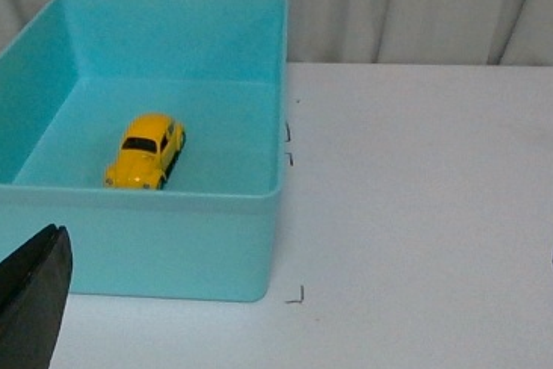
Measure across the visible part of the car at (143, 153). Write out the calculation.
True size ≈ 4.5 cm
Endpoints: (121, 142), (171, 168)
Size in the image = √((171 - 121)² + (168 - 142)²) = 56 px
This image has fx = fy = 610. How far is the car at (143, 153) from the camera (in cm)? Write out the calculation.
Distance = focal length · true size / size in the image = 610 · 4.5 / 56 = 49.0 cm
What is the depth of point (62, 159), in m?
0.531
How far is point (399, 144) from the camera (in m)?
0.576
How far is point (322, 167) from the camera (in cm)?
54.0
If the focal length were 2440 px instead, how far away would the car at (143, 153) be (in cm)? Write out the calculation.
Distance = focal length · true size / size in the image = 2440 · 4.5 / 56 = 196.1 cm
